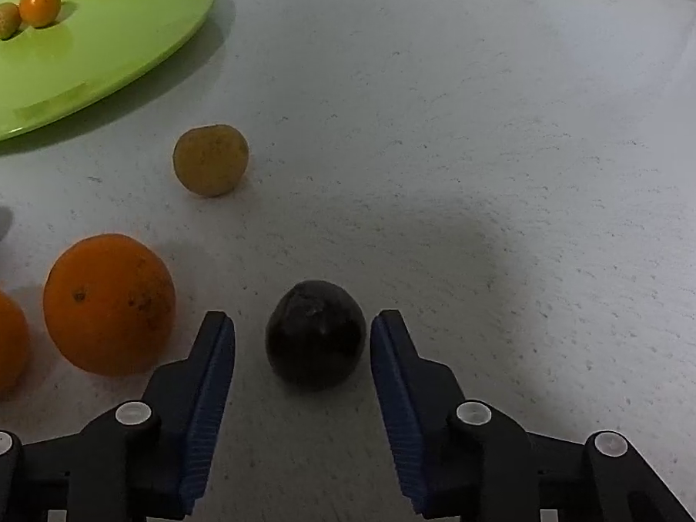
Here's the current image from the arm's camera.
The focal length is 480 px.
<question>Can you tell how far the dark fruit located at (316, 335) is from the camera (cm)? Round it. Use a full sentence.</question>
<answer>The distance between the lens and the dark fruit located at (316, 335) is 12 centimeters.</answer>
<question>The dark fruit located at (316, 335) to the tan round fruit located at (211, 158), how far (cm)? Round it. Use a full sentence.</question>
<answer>The segment joining the dark fruit located at (316, 335) and the tan round fruit located at (211, 158) has a length of 8 centimeters.</answer>
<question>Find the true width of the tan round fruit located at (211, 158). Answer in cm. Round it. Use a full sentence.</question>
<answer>A grasp on the tan round fruit located at (211, 158) requires a jaw opening of about 3 centimeters.</answer>
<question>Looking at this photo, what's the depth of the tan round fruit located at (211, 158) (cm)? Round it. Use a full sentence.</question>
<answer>From the lens, the tan round fruit located at (211, 158) is about 17 centimeters away.</answer>
